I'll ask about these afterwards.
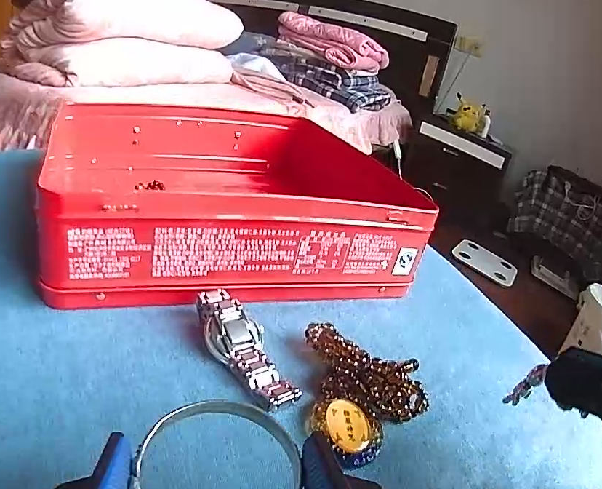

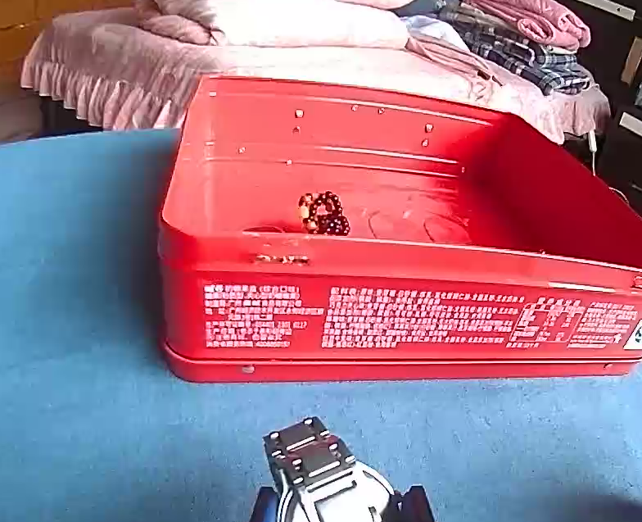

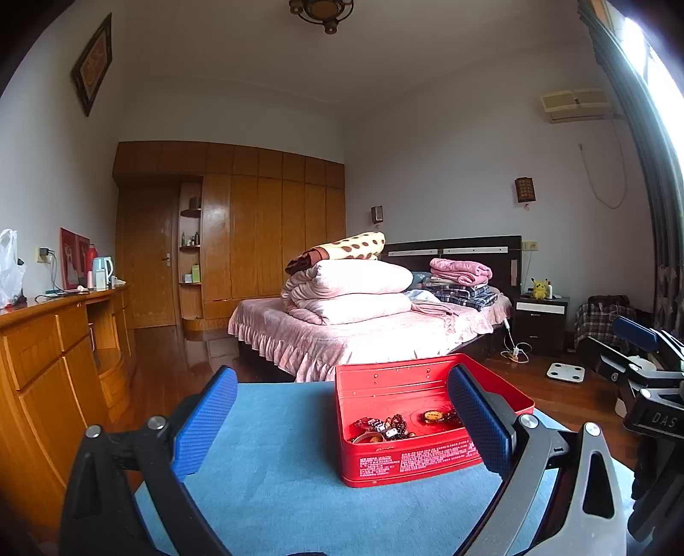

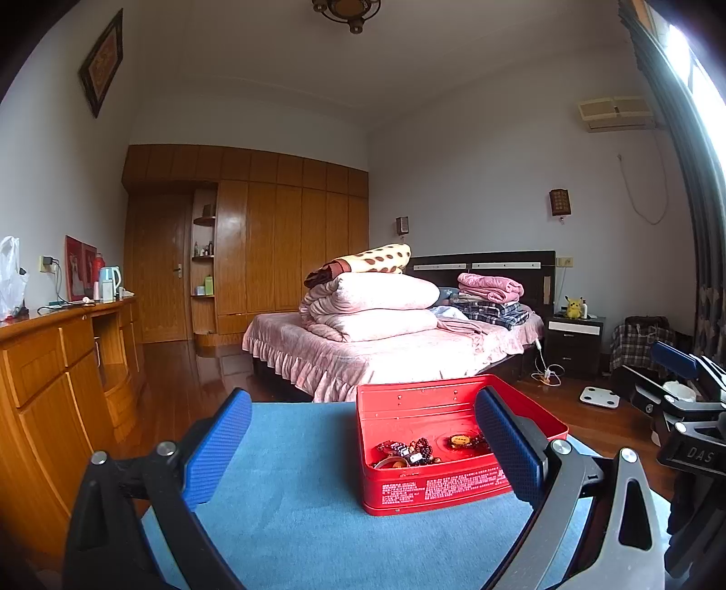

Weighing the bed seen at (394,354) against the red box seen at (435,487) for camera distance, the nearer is the red box.
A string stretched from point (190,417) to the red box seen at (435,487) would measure 1689 mm.
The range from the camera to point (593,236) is 1722 mm.
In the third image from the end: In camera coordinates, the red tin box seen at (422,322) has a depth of 189 mm.
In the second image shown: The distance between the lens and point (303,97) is 357 mm.
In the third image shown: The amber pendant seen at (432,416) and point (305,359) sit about 896 mm from each other.
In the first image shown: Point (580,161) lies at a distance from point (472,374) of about 2366 mm.
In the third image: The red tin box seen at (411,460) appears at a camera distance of 229 mm.
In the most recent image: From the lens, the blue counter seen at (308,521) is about 218 mm away.
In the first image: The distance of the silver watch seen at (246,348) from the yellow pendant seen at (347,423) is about 60 mm.
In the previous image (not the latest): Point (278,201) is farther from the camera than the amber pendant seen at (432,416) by 3164 mm.
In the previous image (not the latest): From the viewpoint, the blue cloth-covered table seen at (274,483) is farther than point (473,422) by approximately 152 mm.
